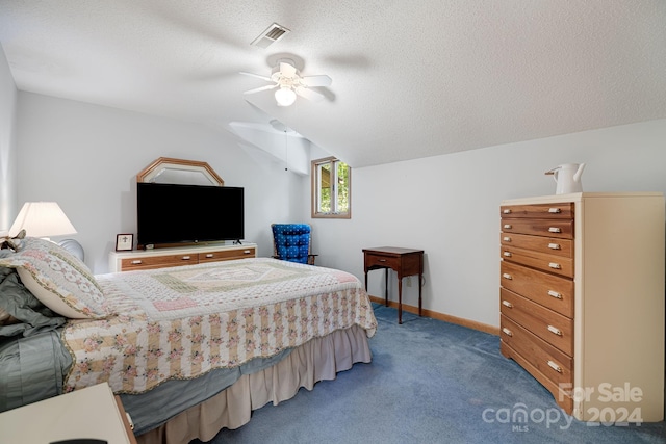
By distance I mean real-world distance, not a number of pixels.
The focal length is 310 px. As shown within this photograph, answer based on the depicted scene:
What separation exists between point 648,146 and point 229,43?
3249mm

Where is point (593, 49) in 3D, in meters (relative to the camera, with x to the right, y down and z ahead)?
(1.64, -1.09, 1.94)

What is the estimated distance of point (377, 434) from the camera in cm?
173

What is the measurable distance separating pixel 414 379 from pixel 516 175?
2.10 meters

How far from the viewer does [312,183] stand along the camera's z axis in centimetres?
534

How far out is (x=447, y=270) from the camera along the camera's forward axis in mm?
3527

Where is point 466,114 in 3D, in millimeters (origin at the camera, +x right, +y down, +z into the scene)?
(1225, -982, 2824)

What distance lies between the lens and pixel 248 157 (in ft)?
16.1

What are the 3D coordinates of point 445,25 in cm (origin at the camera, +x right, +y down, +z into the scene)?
(74, -129, 203)

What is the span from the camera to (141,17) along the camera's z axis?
6.72 feet

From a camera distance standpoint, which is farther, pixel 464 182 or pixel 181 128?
pixel 181 128

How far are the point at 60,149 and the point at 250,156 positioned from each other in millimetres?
2282

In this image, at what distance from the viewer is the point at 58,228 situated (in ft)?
8.15

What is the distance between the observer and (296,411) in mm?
1930

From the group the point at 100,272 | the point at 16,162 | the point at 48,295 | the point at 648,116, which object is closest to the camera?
the point at 48,295

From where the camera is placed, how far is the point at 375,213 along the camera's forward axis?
4.33 m

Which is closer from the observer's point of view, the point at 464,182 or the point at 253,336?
the point at 253,336

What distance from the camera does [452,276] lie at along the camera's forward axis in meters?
3.49

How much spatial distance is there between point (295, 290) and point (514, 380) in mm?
1755

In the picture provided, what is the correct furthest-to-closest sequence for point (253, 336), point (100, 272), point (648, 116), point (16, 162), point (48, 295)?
point (100, 272) → point (16, 162) → point (648, 116) → point (253, 336) → point (48, 295)

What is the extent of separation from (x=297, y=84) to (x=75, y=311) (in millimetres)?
2118

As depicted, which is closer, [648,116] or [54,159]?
[648,116]

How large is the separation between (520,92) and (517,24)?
633 millimetres
